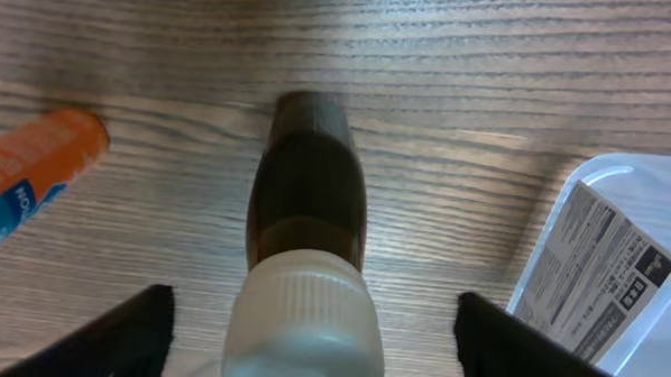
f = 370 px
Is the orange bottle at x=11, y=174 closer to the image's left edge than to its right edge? Yes
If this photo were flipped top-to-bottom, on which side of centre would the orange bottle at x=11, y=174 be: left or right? Left
